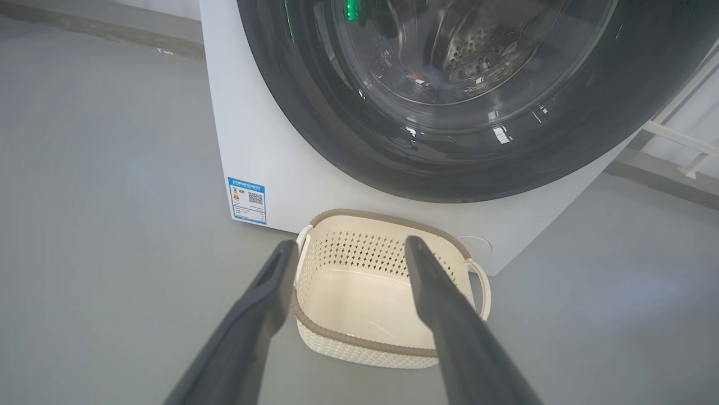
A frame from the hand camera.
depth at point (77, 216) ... 495mm
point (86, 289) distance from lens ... 414mm
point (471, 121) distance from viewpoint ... 361mm
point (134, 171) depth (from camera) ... 602mm
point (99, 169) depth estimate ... 584mm
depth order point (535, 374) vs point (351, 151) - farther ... Point (535, 374)
